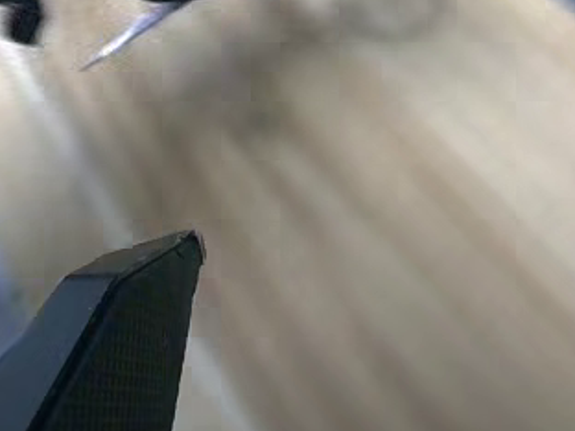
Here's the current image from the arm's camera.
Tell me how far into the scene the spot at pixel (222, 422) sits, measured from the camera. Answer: 270mm
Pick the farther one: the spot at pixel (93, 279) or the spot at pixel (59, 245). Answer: the spot at pixel (59, 245)
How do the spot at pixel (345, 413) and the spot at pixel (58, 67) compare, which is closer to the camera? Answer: the spot at pixel (345, 413)
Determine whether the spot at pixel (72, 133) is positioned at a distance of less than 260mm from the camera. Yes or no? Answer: no
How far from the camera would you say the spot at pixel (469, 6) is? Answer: 351mm
